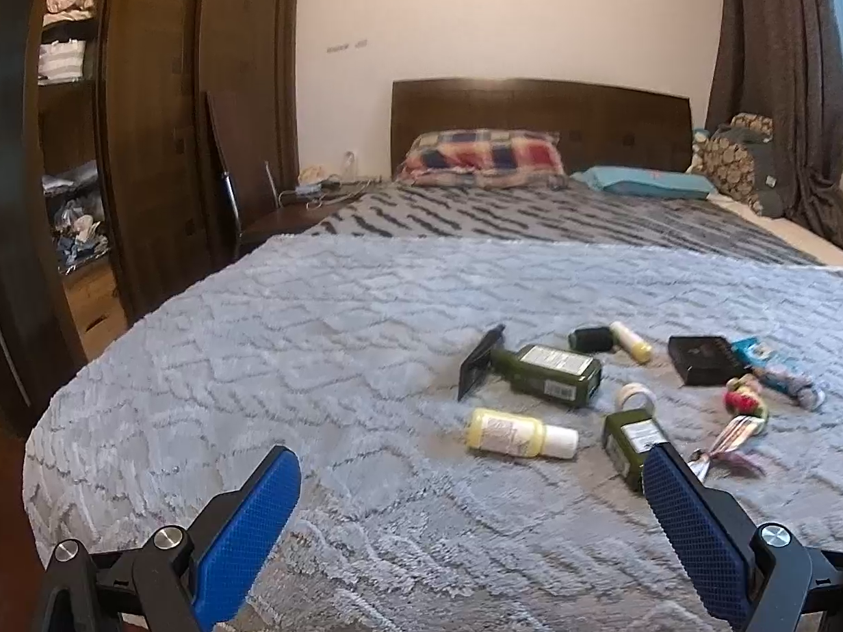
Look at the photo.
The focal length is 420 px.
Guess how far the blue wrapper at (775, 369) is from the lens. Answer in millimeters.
346 mm

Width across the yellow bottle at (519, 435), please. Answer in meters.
0.031 m

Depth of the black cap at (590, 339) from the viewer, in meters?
0.434 m

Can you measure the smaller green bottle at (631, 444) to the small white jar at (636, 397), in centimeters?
7.9 cm

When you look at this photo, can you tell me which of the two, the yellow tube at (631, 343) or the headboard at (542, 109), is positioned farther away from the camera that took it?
the headboard

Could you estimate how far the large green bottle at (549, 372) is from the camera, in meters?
0.356 m

